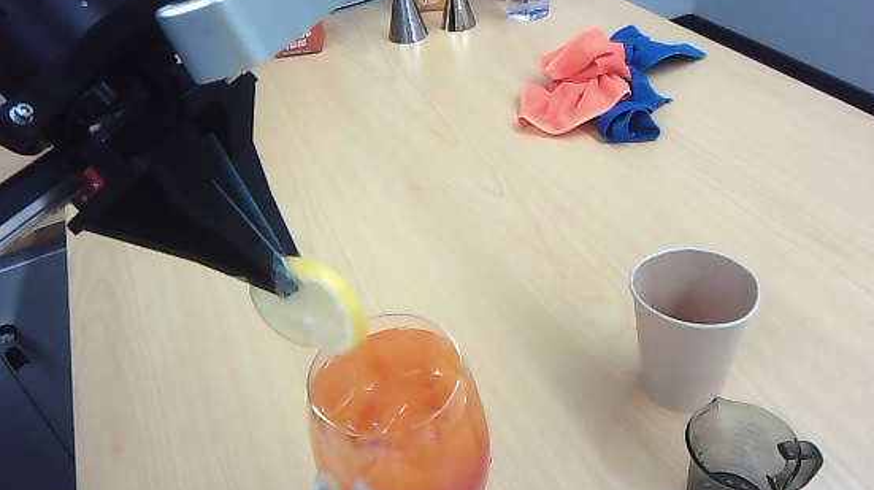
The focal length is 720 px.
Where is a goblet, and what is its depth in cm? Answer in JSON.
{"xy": [400, 440], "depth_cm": 27.6}
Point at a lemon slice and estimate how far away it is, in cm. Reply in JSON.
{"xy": [313, 308], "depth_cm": 29.6}
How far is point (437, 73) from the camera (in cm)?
95.3
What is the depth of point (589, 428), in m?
0.491
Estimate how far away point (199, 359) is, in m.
0.596
